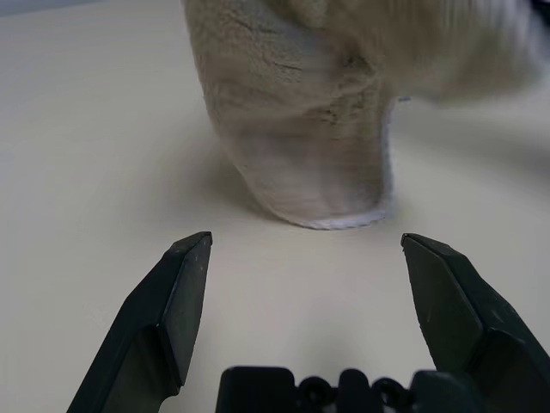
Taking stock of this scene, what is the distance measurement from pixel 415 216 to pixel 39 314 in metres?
0.29

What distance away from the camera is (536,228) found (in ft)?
0.97

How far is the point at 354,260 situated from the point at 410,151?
18.5 centimetres

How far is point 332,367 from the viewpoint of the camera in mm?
193

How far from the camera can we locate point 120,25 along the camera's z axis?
73.3 cm

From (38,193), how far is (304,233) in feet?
0.78

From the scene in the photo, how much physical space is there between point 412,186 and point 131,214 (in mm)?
259

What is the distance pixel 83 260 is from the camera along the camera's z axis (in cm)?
24.5

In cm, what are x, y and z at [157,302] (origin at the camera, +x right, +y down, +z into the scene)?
(-2.7, 2.1, 7.8)

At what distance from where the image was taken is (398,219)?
289 millimetres

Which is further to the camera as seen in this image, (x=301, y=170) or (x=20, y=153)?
(x=20, y=153)

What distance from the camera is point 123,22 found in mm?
752

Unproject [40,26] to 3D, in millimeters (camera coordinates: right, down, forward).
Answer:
(-491, -388, 711)

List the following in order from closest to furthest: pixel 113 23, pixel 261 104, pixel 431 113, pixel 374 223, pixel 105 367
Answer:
pixel 105 367 → pixel 261 104 → pixel 374 223 → pixel 431 113 → pixel 113 23

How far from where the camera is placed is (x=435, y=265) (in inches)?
3.88

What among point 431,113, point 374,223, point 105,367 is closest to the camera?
point 105,367

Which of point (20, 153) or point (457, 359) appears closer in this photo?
point (457, 359)

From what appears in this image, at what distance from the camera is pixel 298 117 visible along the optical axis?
0.20 meters

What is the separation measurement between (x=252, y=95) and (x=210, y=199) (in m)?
0.13

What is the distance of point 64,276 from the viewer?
0.766 feet

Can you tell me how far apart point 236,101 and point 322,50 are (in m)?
0.06

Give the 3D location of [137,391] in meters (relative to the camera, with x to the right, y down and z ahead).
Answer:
(-0.028, 0.037, 0.070)

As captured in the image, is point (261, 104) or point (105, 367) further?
point (261, 104)
